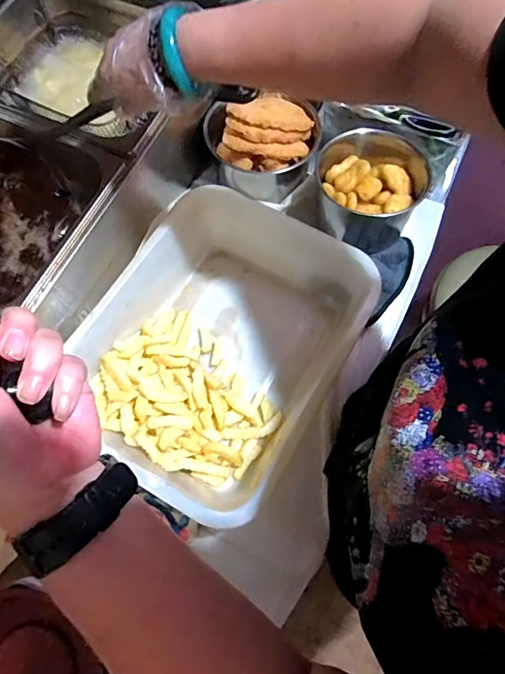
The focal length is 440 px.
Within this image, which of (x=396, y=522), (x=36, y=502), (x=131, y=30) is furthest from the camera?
(x=131, y=30)

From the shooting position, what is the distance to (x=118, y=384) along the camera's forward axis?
546 millimetres

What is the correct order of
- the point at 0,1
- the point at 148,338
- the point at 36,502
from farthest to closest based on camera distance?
the point at 0,1
the point at 148,338
the point at 36,502

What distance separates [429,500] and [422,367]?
93mm

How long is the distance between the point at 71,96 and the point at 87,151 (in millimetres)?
198

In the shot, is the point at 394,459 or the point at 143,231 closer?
the point at 394,459

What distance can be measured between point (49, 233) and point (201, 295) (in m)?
0.221

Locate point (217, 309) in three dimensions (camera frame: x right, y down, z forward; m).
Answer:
(-0.052, -0.039, 0.648)

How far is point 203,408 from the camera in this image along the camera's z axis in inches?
21.48

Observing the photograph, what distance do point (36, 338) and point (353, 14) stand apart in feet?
1.005

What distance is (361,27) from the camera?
12.39 inches

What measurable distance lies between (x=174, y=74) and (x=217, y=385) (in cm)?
34.3

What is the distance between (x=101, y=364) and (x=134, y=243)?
8.77 inches

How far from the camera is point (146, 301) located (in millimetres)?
636

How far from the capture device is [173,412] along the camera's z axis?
53.5 centimetres

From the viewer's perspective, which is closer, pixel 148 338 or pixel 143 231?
pixel 148 338

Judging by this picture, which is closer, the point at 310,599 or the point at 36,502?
the point at 36,502

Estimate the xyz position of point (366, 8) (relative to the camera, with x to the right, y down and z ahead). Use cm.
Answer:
(7.9, -22.9, 31.0)

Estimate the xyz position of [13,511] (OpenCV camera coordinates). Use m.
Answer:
(-0.112, 0.082, 0.208)

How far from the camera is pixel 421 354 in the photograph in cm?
29.4

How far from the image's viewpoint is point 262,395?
586mm

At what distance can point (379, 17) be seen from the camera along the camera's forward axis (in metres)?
0.307

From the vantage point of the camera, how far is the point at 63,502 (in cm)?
21.9
